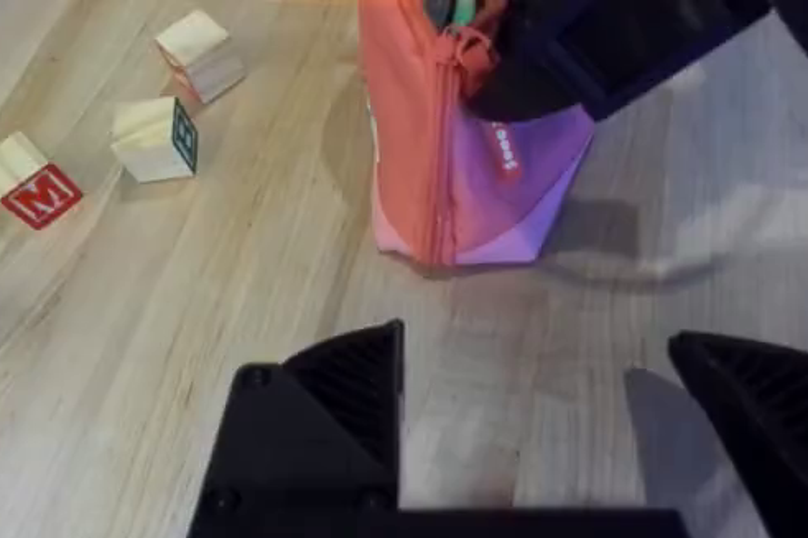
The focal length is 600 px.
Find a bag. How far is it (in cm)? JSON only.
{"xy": [473, 175], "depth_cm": 23.1}
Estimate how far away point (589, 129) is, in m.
0.267
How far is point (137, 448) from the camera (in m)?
0.257
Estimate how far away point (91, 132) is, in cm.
33.3
